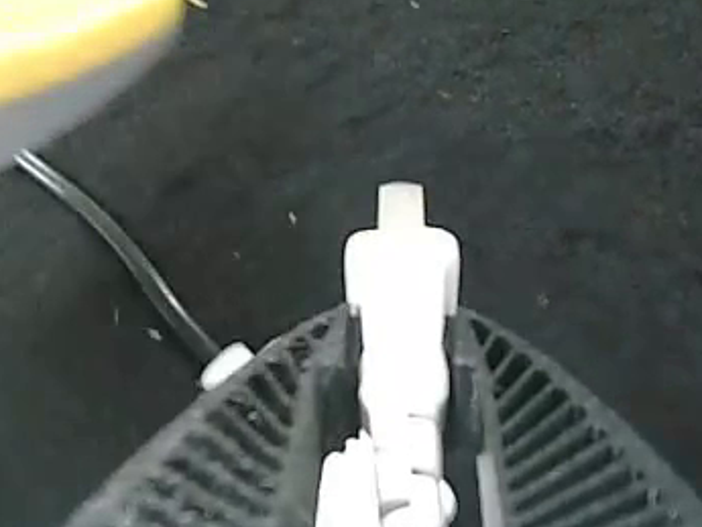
What distance separates the white two-prong plug at pixel (399,318) from the camera? Answer: Roughly 126 millimetres.
Of point (261,314) and point (294,393), which has the smaller depth? Answer: Point (294,393).
Along the viewing direction, how far away is point (202,344)? Answer: Roughly 210 millimetres.
Say the depth of point (438,57). Answer: Roughly 219 millimetres.
what depth is point (641,277) at Answer: Roughly 197 millimetres.
What's the straight distance from point (202,344) over to point (438,57)? Answer: Roughly 86 millimetres.
I want to know how far point (424,90) is from the camera. Answer: Roughly 218 millimetres.
What is the distance between the camera and point (605,314)? Answer: Roughly 196 millimetres.
